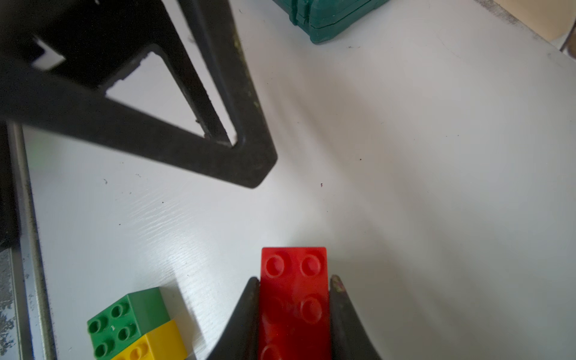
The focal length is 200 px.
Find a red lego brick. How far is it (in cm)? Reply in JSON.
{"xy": [295, 309], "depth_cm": 8.3}
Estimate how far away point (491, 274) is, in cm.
20.3
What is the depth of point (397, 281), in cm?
19.9
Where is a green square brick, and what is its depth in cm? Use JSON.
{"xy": [136, 314], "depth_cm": 15.7}
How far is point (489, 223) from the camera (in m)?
0.220
